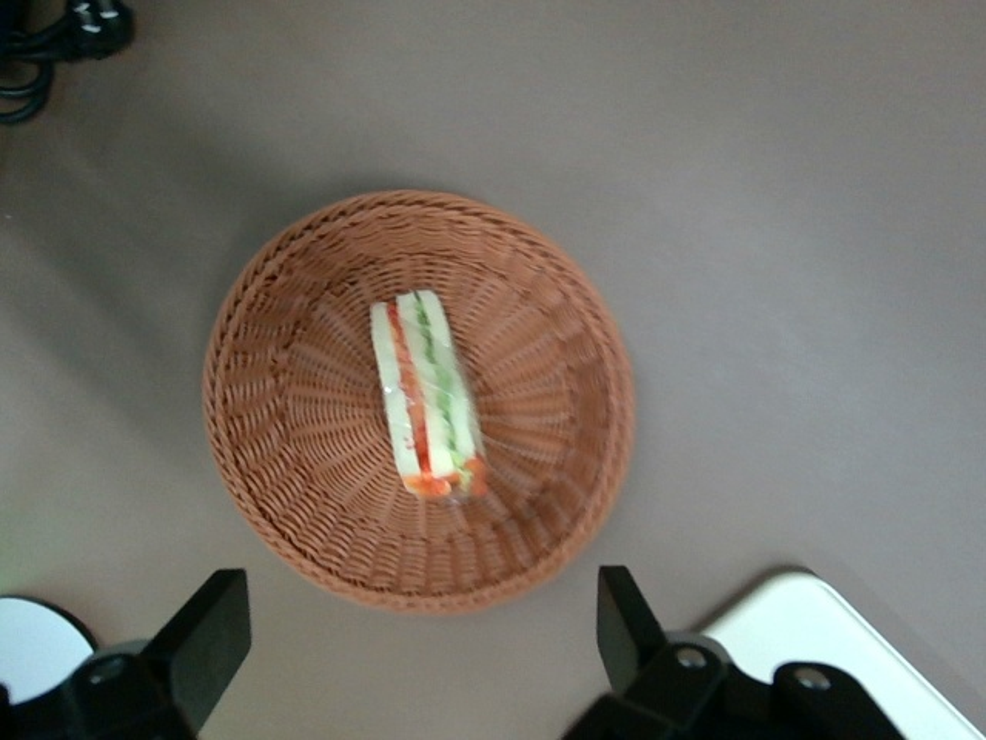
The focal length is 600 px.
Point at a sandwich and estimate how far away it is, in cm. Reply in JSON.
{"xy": [427, 395], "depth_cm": 35.1}
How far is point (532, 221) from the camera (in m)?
0.42
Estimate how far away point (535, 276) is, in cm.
39.0
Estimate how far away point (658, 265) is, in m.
0.42
